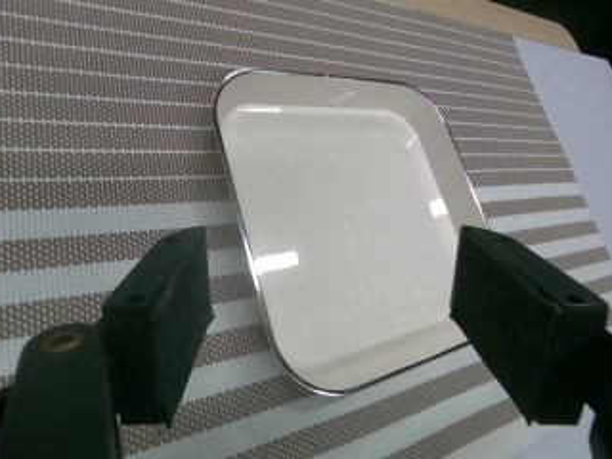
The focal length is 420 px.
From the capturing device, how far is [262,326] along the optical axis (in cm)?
17.5

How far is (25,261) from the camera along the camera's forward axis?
0.461 ft

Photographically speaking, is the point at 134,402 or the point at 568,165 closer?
the point at 134,402

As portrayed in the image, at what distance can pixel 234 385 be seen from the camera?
0.527ft

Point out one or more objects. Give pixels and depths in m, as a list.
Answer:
- plate (345,209): 0.217 m
- placemat (29,144): 0.154 m

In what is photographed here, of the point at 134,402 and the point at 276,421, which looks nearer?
the point at 134,402

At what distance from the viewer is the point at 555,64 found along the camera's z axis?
419mm

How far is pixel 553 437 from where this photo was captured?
237 mm

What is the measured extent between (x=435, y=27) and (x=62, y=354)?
1.153 ft

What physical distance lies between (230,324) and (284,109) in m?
0.116

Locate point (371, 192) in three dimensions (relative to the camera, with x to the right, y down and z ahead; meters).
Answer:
(0.036, -0.021, 0.231)

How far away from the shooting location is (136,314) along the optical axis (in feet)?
0.217

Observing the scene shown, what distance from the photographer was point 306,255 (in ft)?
0.644

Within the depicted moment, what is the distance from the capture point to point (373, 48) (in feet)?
0.924

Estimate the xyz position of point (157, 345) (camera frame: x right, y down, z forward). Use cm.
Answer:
(-2.5, 1.9, 6.8)

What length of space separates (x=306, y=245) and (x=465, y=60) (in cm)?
23.6

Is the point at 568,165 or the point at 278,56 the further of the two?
the point at 568,165

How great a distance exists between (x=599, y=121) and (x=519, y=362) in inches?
17.52
